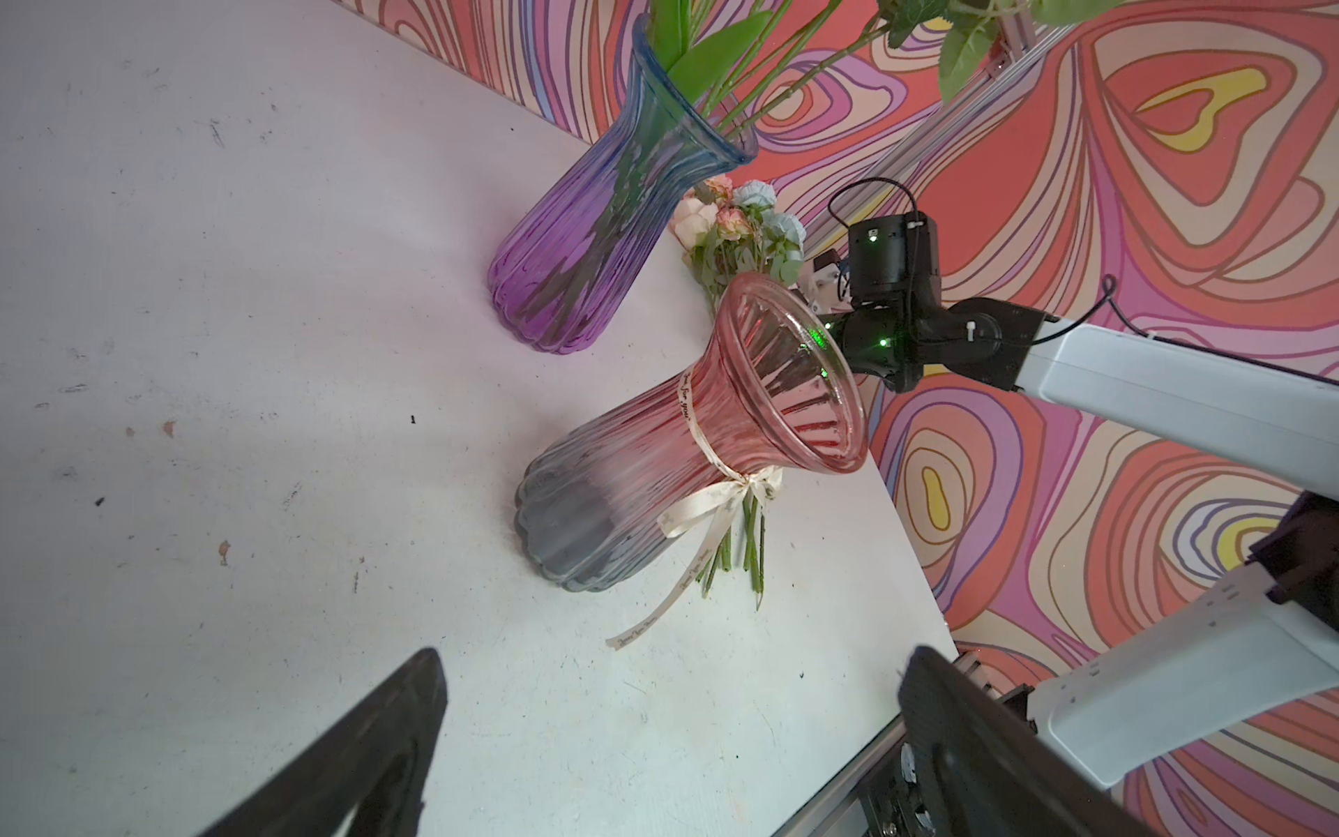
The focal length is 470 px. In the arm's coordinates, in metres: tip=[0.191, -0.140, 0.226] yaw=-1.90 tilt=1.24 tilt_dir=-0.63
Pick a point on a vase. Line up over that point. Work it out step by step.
Vase: pixel (569, 259)
Spot straight below the gripper: (370, 754)
Error right in the image ≈ 0.013 m
Error up in the image ≈ 0.276 m
Image right, in the arm's axes = (cos(yaw), sin(yaw)) = (cos(-1.90), sin(-1.90)) = (-0.323, -0.946)
Image up, in the arm's axes = (-sin(yaw), cos(yaw)) = (0.946, -0.323)
Move = error right * image right + error up * image up = 0.013 * (-0.323, -0.946) + 0.276 * (0.946, -0.323) = (0.257, -0.101) m
Target = tip + move = (0.191, -0.140) + (0.257, -0.101) = (0.448, -0.241) m
Length of the move = sqrt(0.257^2 + (-0.101)^2) = 0.276 m
Lined up before the move (within 0.02 m)? 0.276 >= 0.02, so no
